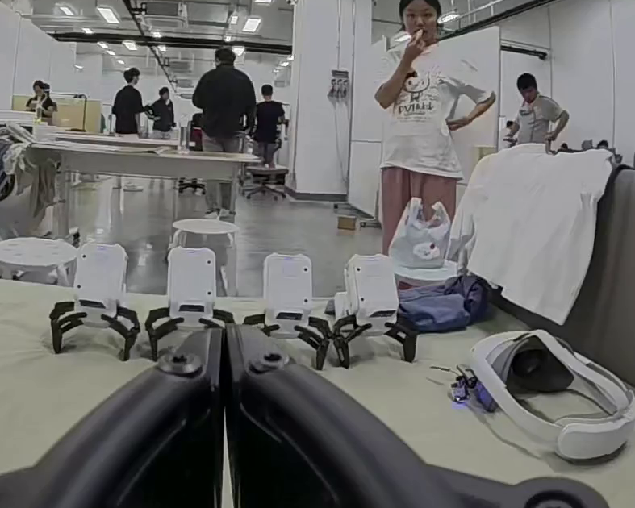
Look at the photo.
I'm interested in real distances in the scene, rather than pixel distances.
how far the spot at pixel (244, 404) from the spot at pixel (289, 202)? 6.07 m
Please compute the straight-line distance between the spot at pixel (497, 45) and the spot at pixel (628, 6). 4.98 m
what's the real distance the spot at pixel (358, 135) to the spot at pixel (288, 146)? 1.14 m
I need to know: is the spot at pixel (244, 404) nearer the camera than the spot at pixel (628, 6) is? yes
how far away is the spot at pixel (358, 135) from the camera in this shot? 5.66 m
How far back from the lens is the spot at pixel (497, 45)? 3.02 m
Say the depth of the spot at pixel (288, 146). 6.30 m
